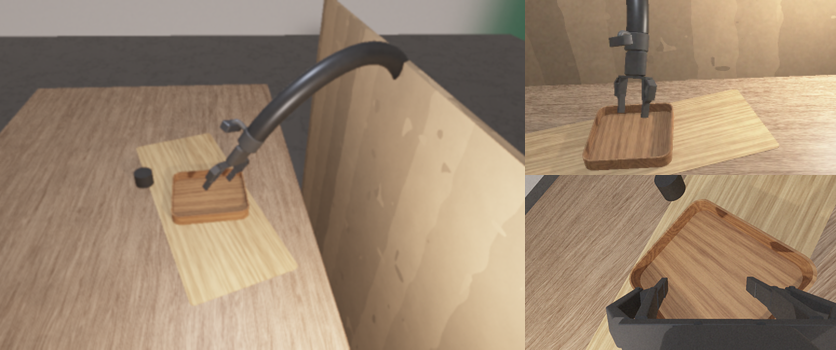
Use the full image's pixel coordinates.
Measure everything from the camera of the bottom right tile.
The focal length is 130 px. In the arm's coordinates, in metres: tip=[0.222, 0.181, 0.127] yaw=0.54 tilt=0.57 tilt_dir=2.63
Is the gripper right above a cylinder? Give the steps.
Cylinder: at (670, 182)
Spot straight below the gripper: (713, 288)
Offset right in the image ~ -0.066 m
Offset up in the image ~ 0.205 m
Image right, in the arm's axes = (cos(yaw), sin(yaw)) = (cos(0.54), sin(0.54)) = (0.858, 0.514)
Image up, in the arm's axes = (-sin(yaw), cos(yaw)) = (-0.514, 0.858)
Move = offset right * image right + offset up * image up = -0.066 * (0.858, 0.514) + 0.205 * (-0.514, 0.858) = (-0.162, 0.142) m
Target = tip + move = (0.222, 0.181) + (-0.162, 0.142) = (0.060, 0.323) m
Length of the move = sqrt((-0.162)**2 + 0.142**2) = 0.215 m
Lined up (within 0.02 m)? 0.215 >= 0.02, so no
